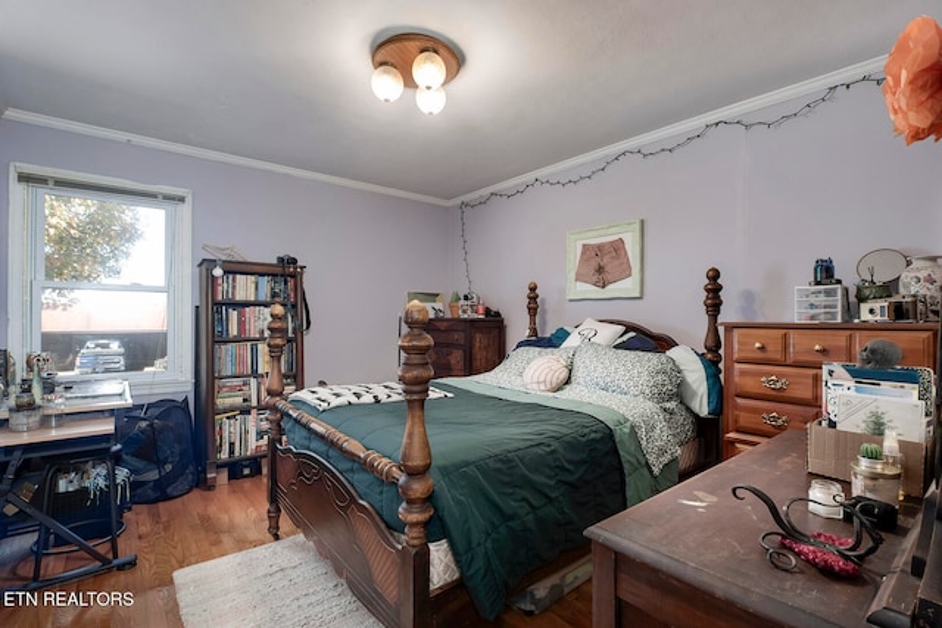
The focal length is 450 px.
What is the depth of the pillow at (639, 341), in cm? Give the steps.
Edge pixels: (614, 345), (660, 349)
True size ~ 31.9 cm
Apparent size = sqrt((660 - 614)**2 + (349 - 345)**2) = 46 px
Distance from the camera = focal length * true size / apparent size = 450 * 31.9 / 46 = 312.1 cm
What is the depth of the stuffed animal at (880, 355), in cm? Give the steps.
Edge pixels: (858, 354), (901, 354)
True size ~ 9.9 cm
Apparent size = 901 - 858 = 43 px
Distance from the camera = focal length * true size / apparent size = 450 * 9.9 / 43 = 103.6 cm
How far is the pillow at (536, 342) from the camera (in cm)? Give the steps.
Edge pixels: (515, 347), (557, 346)
True size ~ 34.7 cm
Apparent size = sqrt((557 - 515)**2 + (347 - 346)**2) = 42 px
Distance from the camera = focal length * true size / apparent size = 450 * 34.7 / 42 = 371.8 cm
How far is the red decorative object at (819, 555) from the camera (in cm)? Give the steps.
Edge pixels: (783, 547), (856, 564)
True size ~ 10.8 cm
Apparent size = sqrt((856 - 783)**2 + (564 - 547)**2) = 75 px
Distance from the camera = focal length * true size / apparent size = 450 * 10.8 / 75 = 64.8 cm
